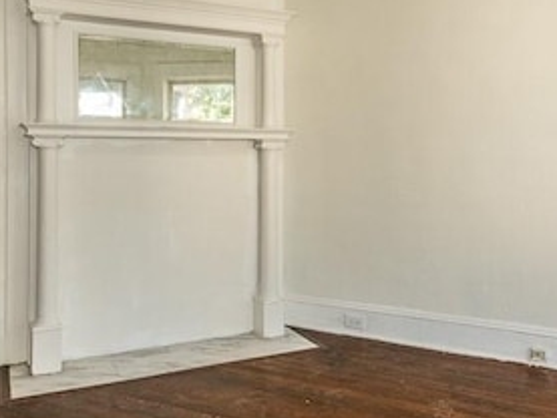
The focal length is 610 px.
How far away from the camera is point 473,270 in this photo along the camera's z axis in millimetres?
3679

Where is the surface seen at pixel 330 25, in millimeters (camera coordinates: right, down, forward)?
(354, -1247, 4032)

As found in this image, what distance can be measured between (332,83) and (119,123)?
143 cm

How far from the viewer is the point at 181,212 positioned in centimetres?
387

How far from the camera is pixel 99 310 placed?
12.0ft

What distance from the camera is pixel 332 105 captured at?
160 inches

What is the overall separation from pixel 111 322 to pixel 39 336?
1.46ft

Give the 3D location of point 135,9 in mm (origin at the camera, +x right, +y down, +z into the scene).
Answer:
(-837, -1179, 3518)

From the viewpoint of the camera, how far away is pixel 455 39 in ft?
11.9

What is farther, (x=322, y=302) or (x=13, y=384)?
(x=322, y=302)

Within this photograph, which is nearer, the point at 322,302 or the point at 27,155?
the point at 27,155

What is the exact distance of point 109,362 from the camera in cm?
357

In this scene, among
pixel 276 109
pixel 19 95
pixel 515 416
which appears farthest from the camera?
pixel 276 109

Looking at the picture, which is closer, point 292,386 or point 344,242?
point 292,386

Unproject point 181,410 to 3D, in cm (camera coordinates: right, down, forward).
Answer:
(-45, 95, 293)

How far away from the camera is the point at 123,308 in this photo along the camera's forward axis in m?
3.74

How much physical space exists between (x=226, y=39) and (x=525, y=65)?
1.87m

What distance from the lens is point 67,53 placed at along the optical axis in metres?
3.50

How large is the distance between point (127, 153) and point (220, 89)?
0.76m

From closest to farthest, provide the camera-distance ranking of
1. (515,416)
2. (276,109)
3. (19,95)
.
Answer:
(515,416) → (19,95) → (276,109)

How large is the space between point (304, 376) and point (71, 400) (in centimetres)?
120

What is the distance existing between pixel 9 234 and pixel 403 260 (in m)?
2.36

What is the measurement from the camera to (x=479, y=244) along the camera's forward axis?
3.65 m
